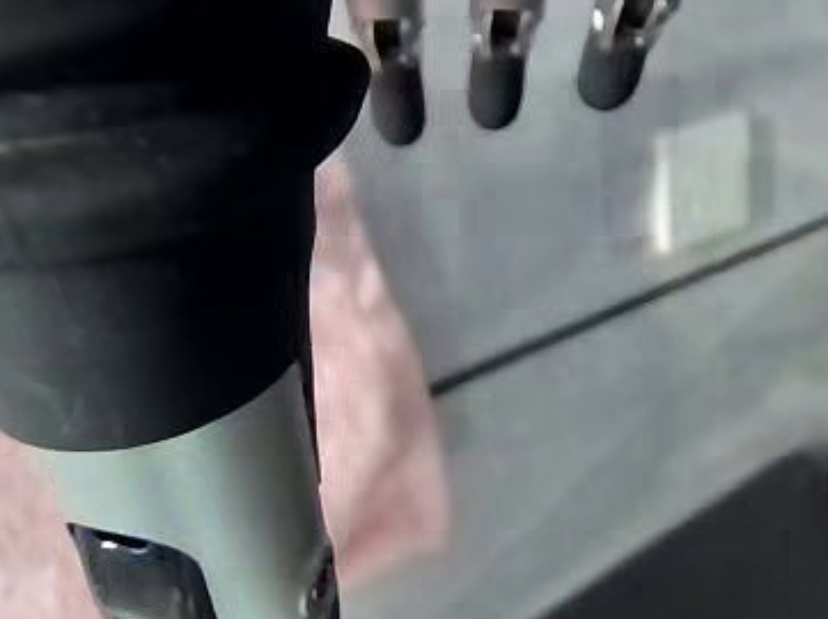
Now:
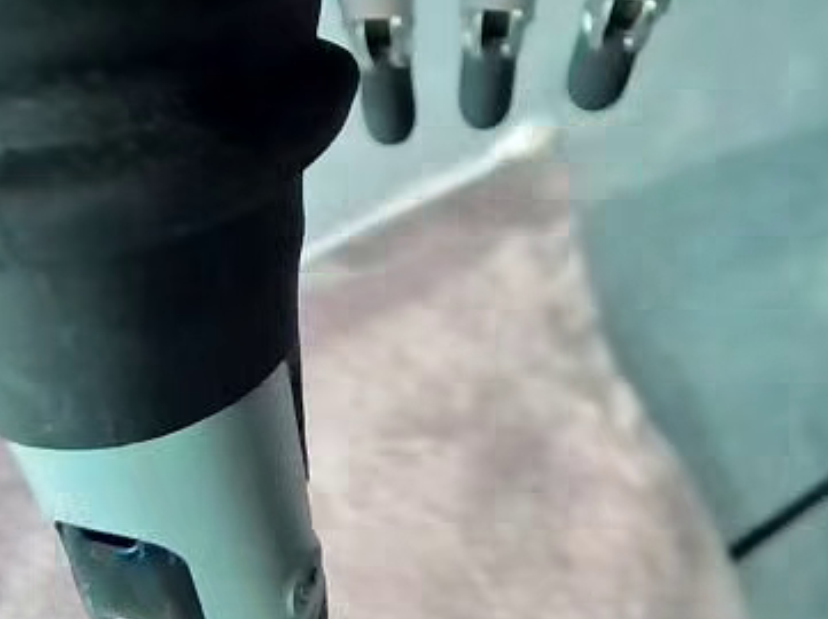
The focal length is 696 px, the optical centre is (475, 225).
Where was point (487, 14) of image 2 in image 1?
on the gripper
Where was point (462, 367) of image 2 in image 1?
hidden
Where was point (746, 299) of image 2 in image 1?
[491, 167]
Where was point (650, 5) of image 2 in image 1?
on the gripper
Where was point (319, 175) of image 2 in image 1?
out of view
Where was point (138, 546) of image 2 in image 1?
on the gripper
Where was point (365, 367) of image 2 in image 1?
hidden
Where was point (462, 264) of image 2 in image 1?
hidden
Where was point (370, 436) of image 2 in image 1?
hidden
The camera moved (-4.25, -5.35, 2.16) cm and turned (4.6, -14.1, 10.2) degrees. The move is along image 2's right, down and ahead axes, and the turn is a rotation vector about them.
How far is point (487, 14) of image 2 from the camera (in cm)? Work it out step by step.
Match in image 1: it moves with the camera, so can't triangulate
Depth ~ 15.0 cm
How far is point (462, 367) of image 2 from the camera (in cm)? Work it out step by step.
Match in image 1: hidden, so can't triangulate
Depth ~ 33.3 cm
